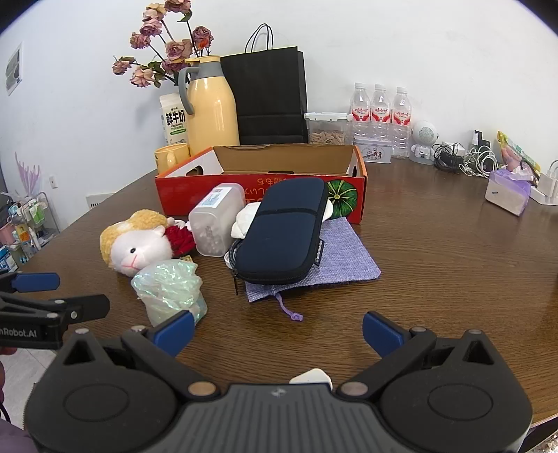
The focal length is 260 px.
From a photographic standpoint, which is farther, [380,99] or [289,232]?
[380,99]

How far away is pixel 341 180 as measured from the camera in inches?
12.93

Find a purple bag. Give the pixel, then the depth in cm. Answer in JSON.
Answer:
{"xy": [341, 254], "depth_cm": 27.4}

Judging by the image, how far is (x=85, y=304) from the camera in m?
0.14

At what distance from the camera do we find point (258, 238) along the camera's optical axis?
23.2 cm

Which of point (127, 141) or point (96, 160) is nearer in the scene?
point (127, 141)

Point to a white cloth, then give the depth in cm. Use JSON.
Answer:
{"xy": [243, 217], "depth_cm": 30.4}

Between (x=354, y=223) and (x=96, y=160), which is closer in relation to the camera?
(x=354, y=223)

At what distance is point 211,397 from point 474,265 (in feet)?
1.12

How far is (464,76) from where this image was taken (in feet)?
1.71

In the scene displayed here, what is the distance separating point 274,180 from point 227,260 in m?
0.13

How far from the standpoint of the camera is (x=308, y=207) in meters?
0.25

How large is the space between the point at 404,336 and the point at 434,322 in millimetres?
150

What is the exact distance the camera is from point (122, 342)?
0.08 metres

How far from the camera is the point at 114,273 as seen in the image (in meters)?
0.30

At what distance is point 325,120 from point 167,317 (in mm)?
628

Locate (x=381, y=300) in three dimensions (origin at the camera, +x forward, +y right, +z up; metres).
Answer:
(0.236, 0.099, -0.047)

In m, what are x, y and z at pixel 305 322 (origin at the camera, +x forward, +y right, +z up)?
(0.221, 0.023, -0.062)

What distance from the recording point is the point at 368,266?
26.5 cm
